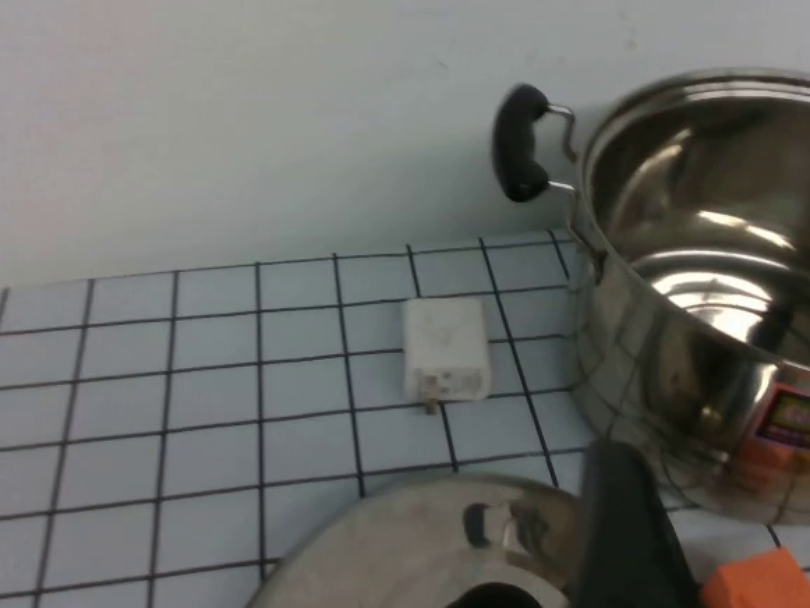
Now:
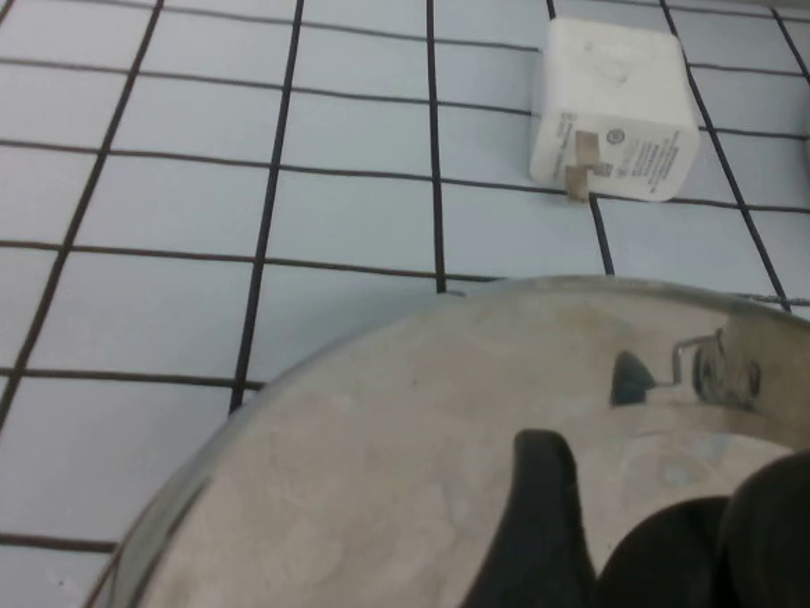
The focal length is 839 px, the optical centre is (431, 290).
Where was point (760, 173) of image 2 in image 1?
[538, 367]
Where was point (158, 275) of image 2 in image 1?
[211, 505]
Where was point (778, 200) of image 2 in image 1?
[546, 384]
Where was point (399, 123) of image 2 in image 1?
[327, 374]
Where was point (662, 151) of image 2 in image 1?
[473, 378]
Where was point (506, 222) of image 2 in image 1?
[393, 432]
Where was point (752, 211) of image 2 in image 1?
[532, 395]
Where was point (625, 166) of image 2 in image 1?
[455, 387]
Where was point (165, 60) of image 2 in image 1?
[185, 358]
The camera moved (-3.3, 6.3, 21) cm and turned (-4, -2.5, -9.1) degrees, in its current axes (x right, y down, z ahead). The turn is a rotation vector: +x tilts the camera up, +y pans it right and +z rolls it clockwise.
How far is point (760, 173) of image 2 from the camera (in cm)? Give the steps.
Match in image 1: (538, 367)
Lens distortion: small
Corrected for the turn = (538, 367) rotated by (4, 2.5, 9.1) degrees = (566, 328)
Shift in x = 566 - 760 = -194 px
Pixels from centre = 566 - 431 = 135 px
Depth = (focal length * move right - pixels from centre * move ahead) / shift = (839 * (-3.3) - 135 * 21) / (-194) = (-2768.7 - 2835) / (-194) = -5603.7 / (-194) = 28.9 cm
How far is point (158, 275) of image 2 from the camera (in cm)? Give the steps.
Match in image 1: (211, 505)
Lens distortion: small
Corrected for the turn = (211, 505) rotated by (4, 2.5, 9.1) degrees = (227, 408)
Shift in y = 408 - 275 = 133 px
Pixels from centre = 408 - 290 = 118 px
Depth = (focal length * move down - pixels from centre * move ahead) / shift = (839 * 6.3 - 118 * 21) / 133 = (5285.7 - 2478) / 133 = 2807.7 / 133 = 21.1 cm
